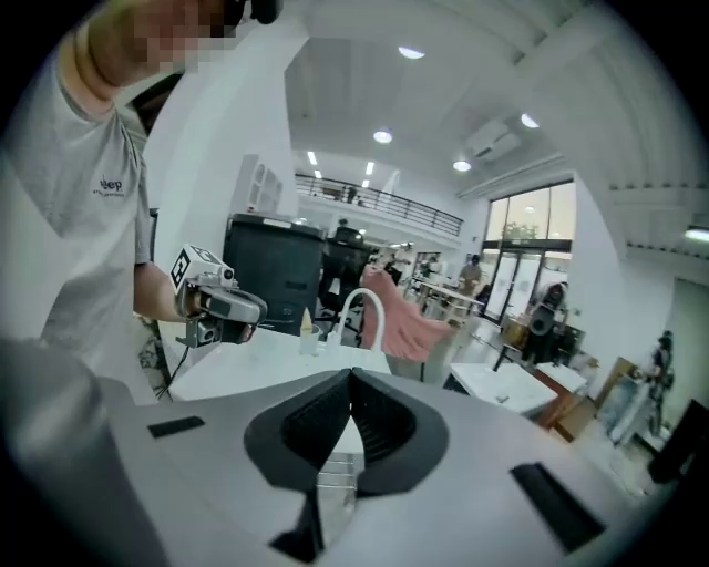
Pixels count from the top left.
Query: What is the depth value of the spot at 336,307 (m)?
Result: 1.70 m
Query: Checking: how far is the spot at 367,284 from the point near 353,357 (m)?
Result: 0.59 m
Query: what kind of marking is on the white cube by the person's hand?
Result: black and white square tag
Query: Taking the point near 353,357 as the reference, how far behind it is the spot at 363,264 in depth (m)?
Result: 0.80 m
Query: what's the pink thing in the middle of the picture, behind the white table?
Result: a draped pink cloth
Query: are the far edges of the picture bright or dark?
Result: dark
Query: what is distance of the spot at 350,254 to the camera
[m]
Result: 1.54 m
